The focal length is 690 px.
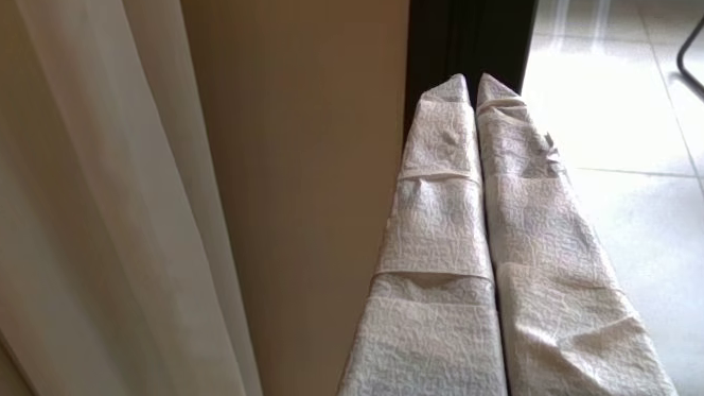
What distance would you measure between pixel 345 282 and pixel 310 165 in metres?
0.161

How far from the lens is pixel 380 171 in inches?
23.17

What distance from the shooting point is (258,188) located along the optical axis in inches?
24.21

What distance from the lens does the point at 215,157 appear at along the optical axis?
594mm

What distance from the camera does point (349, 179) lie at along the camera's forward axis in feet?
1.963

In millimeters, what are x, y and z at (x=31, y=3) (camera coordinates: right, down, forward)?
(-146, -89, 327)

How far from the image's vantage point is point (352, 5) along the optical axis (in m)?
0.477

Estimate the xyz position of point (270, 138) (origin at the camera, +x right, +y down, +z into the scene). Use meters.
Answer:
(-0.064, -0.047, 0.572)

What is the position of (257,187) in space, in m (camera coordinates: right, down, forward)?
(-0.080, -0.008, 0.615)

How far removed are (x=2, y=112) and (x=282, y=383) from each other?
56.7 centimetres

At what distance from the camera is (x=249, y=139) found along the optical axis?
0.574 metres

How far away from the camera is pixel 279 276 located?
0.704m

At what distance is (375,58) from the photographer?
50.6 centimetres

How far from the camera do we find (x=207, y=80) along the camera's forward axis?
536mm

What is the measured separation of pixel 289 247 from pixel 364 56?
23.2cm
